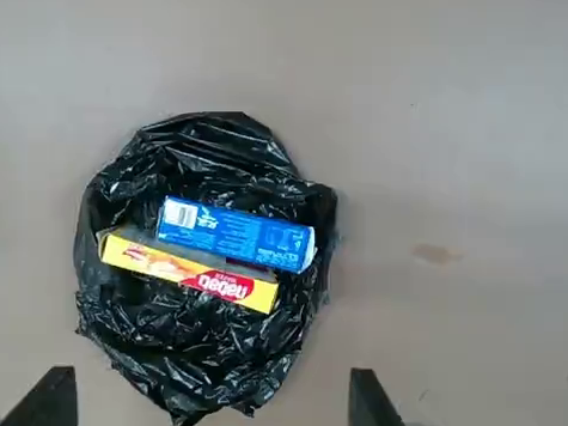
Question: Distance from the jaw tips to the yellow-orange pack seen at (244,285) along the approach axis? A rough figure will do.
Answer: 359 millimetres

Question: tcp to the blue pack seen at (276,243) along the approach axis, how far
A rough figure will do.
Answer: 394 millimetres

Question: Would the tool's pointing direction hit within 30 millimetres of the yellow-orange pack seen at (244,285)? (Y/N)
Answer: N

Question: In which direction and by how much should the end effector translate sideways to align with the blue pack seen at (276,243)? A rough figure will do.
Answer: right: 45 millimetres

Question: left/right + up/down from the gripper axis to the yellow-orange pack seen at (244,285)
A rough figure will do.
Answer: right: 7 millimetres and down: 62 millimetres

